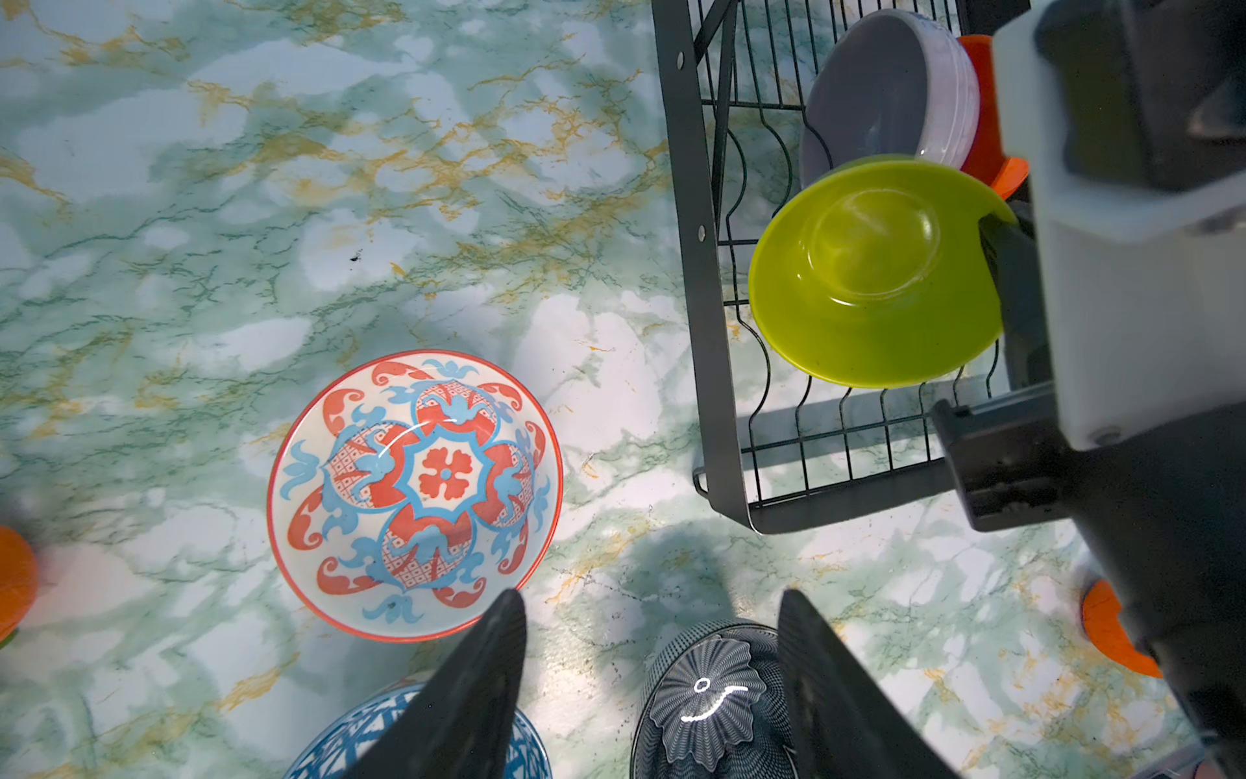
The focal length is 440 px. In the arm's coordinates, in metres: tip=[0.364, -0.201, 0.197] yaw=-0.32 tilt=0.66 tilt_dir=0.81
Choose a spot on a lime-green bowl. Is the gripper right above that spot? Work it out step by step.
Lime-green bowl: at (871, 290)
Where the gripper would land: (563, 506)
Gap right in the picture ≈ 0.156 m
Gap up in the picture ≈ 0.103 m
Picture right, in the arm's axes = (cos(yaw), sin(yaw)) = (cos(-0.32), sin(-0.32)) = (0.949, -0.315)
Picture up, in the arm's axes = (-sin(yaw), cos(yaw)) = (0.315, 0.949)
Move = gap right * picture right + gap up * picture up = 0.156 * (0.949, -0.315) + 0.103 * (0.315, 0.949) = (0.180, 0.049) m
Target = tip + move = (0.364, -0.201) + (0.180, 0.049) = (0.544, -0.152) m
Distance to move = sqrt(0.180^2 + 0.049^2) = 0.187 m
Lined up (within 0.02 m)? 0.187 >= 0.02, so no
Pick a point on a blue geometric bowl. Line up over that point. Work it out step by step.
Blue geometric bowl: at (361, 726)
Where the gripper would land: (563, 506)
Gap right in the picture ≈ -0.086 m
Gap up in the picture ≈ -0.082 m
Picture right, in the arm's axes = (cos(yaw), sin(yaw)) = (cos(-0.32), sin(-0.32)) = (0.949, -0.315)
Picture up, in the arm's axes = (-sin(yaw), cos(yaw)) = (0.315, 0.949)
Move = gap right * picture right + gap up * picture up = -0.086 * (0.949, -0.315) + (-0.082) * (0.315, 0.949) = (-0.107, -0.051) m
Target = tip + move = (0.364, -0.201) + (-0.107, -0.051) = (0.257, -0.252) m
Distance to move = sqrt((-0.107)^2 + (-0.051)^2) = 0.119 m
Lined up before moving (within 0.02 m)? 0.119 >= 0.02, so no
